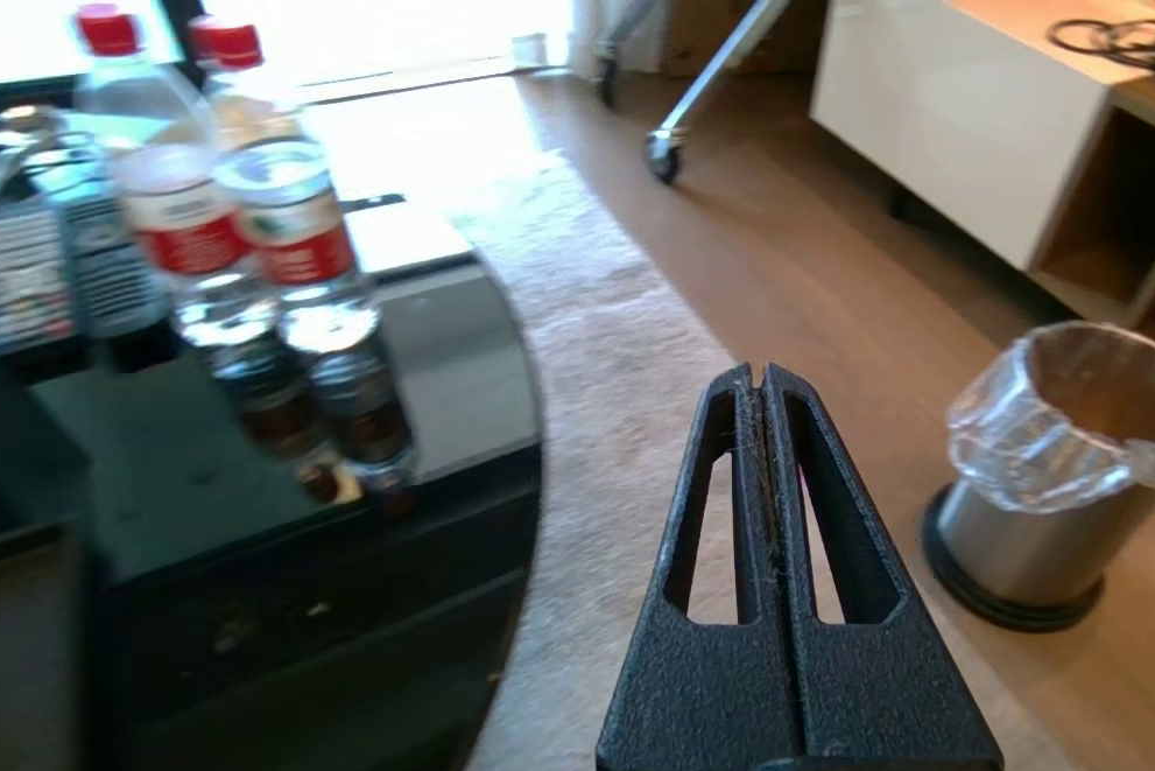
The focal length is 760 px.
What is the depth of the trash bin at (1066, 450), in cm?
74.9
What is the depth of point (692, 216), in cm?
148.0
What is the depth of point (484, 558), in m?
0.42
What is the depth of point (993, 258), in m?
1.45
